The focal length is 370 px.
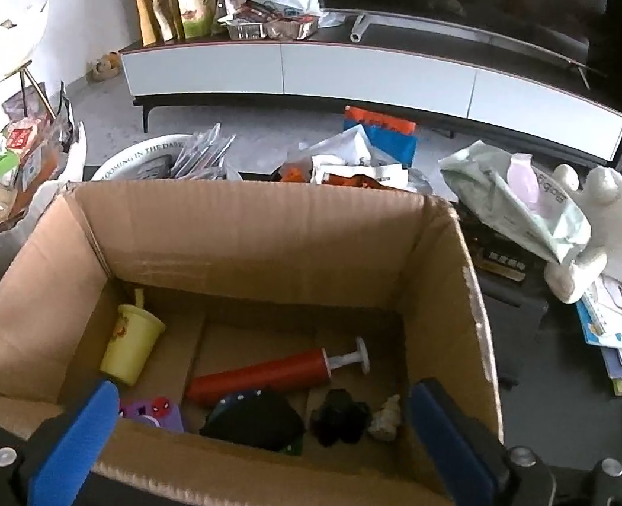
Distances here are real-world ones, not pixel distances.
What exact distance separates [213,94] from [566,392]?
4.493 ft

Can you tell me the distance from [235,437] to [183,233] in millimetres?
122

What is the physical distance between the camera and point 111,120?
1.601 metres

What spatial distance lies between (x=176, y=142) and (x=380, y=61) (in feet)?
2.967

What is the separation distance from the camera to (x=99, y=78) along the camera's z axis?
2123 millimetres

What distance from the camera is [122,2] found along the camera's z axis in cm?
223.7

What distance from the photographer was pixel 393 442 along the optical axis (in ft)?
0.726

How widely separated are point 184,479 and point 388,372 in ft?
0.625

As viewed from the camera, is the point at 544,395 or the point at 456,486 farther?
the point at 544,395

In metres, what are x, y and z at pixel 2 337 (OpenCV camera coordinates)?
(-0.159, 0.042, 0.135)

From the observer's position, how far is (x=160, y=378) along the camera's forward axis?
247 mm

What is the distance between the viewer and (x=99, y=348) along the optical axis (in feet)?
0.728

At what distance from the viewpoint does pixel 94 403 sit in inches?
3.24

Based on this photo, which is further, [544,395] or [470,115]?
[470,115]

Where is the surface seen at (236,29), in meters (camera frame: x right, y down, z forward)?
(-0.229, -0.760, 1.051)

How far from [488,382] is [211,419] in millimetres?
151

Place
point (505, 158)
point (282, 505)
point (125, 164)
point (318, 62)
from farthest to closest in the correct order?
point (318, 62) → point (125, 164) → point (505, 158) → point (282, 505)

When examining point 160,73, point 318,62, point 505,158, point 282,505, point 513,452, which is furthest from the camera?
point 160,73

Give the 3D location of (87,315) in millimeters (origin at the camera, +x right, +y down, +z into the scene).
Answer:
(-150, 41, 210)

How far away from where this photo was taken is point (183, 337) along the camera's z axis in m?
0.274

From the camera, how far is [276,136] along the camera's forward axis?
1.368 metres

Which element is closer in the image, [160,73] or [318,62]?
[318,62]

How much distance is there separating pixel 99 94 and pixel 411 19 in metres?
1.908
